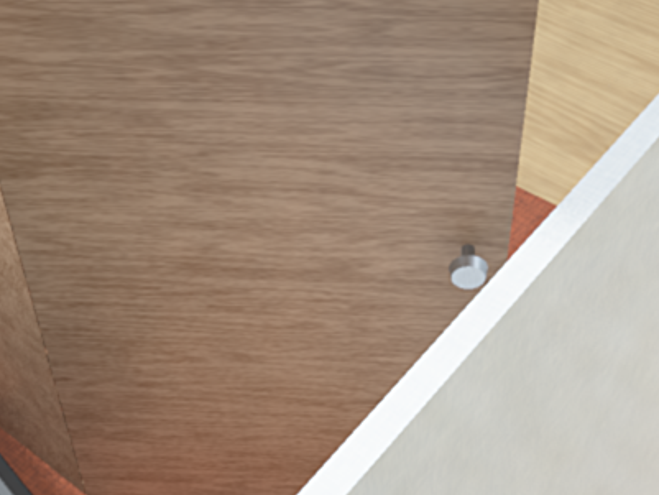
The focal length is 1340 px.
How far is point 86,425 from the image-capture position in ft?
3.850

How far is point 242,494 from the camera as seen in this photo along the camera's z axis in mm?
1241

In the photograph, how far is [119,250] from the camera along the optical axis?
0.999 metres

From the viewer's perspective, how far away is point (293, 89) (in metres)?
0.871

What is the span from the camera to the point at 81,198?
0.959m

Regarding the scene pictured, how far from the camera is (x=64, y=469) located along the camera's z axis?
1.273 meters

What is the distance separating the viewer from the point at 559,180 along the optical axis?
2.755 metres

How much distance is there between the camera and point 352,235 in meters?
0.971

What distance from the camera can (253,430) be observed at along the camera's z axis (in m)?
1.163
